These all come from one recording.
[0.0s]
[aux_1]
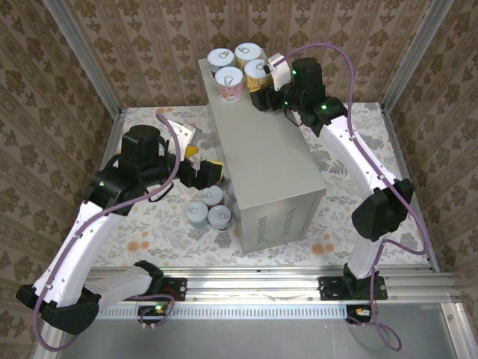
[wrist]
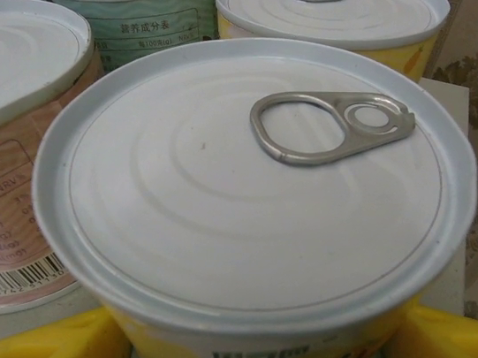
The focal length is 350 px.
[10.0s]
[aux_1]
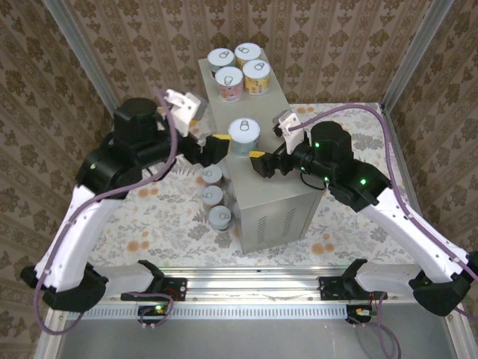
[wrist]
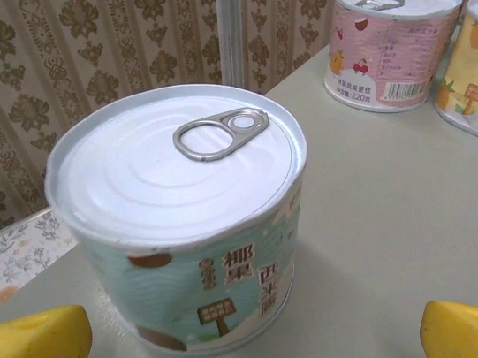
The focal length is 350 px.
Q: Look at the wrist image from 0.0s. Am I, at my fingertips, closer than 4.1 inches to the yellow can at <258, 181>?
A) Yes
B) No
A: A)
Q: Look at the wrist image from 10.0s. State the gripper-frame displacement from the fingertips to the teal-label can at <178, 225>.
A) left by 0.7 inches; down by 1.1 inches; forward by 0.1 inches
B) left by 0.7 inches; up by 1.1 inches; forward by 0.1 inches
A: B)
